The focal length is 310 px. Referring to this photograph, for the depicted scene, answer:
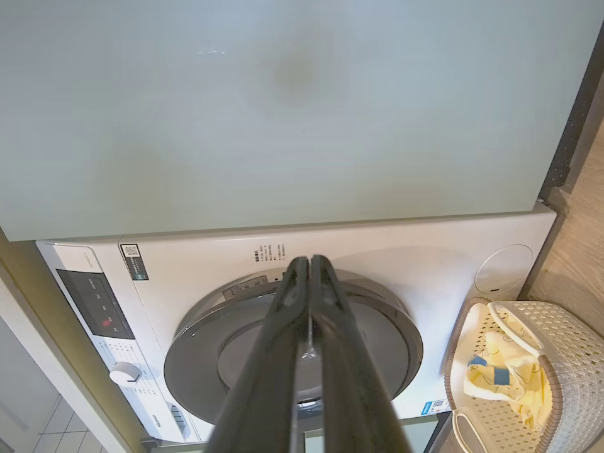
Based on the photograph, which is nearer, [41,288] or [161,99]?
[161,99]

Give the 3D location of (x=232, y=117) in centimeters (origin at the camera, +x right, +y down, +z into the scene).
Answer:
(-8.0, -12.5, 35.7)

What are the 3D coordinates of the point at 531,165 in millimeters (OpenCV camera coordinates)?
(331, -88, 427)

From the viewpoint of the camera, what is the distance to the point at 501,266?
52.0 centimetres

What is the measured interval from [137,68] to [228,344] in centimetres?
43.7

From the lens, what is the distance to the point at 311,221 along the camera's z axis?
433 millimetres

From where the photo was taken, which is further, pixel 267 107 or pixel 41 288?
pixel 41 288

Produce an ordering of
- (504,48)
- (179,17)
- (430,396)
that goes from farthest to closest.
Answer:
1. (430,396)
2. (504,48)
3. (179,17)

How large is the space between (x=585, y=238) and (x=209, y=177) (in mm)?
571

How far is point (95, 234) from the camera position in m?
0.410

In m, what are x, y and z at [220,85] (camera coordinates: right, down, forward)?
(-0.090, -0.155, 0.339)

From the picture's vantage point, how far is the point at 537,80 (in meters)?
0.368

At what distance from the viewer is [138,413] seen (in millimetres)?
652

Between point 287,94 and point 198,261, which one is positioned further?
point 198,261

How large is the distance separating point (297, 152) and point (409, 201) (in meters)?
0.176

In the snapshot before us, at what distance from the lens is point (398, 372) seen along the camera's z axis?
592 millimetres

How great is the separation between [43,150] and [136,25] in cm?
17.8

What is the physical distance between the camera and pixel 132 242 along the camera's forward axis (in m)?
0.421

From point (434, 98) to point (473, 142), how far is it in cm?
8.7

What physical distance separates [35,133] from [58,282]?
9.32 inches

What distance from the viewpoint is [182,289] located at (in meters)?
0.469

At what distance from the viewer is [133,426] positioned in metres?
0.692

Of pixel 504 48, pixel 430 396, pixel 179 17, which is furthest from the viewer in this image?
pixel 430 396
